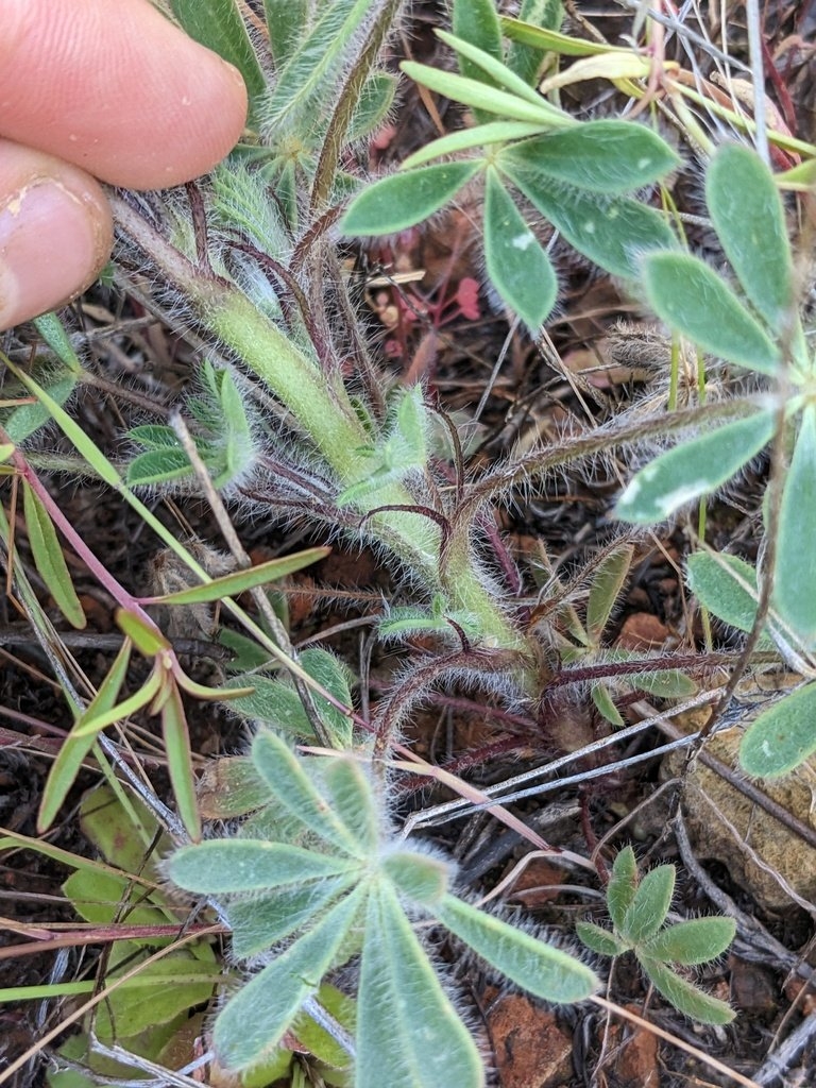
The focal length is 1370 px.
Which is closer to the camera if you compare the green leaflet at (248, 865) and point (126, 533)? The green leaflet at (248, 865)
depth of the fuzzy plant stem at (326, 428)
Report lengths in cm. 13.0 centimeters
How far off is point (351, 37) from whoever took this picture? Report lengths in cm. 11.7 centimeters
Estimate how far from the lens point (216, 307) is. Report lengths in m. 0.127 meters
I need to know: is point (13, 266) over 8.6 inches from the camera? No
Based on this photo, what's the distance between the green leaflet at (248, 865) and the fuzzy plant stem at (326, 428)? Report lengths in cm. 4.2 centimeters
